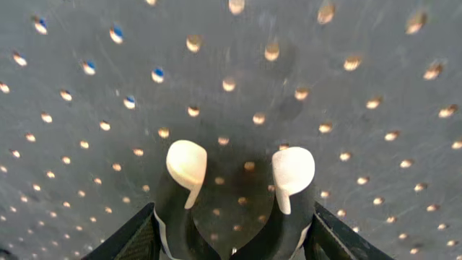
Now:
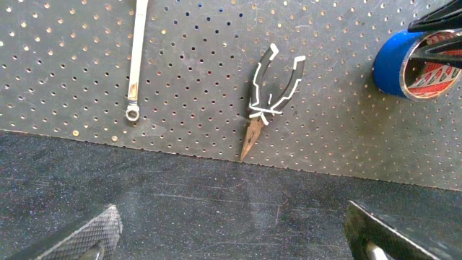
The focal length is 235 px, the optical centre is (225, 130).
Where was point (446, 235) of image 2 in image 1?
out of view
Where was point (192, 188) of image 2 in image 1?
out of view
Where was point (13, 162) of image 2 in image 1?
out of view
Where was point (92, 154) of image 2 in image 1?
out of view
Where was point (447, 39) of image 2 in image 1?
out of view
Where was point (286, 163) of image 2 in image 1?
out of view
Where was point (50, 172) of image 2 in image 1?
out of view
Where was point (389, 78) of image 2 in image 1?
out of view
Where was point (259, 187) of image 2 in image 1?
out of view
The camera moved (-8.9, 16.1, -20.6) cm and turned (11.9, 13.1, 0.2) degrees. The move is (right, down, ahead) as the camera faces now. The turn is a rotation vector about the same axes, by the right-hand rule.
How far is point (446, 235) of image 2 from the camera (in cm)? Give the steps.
In image 1: out of view, so can't triangulate
Estimated depth ~ 34.0 cm
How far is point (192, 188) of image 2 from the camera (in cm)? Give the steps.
In image 1: out of view, so can't triangulate
Estimated depth ~ 30.8 cm
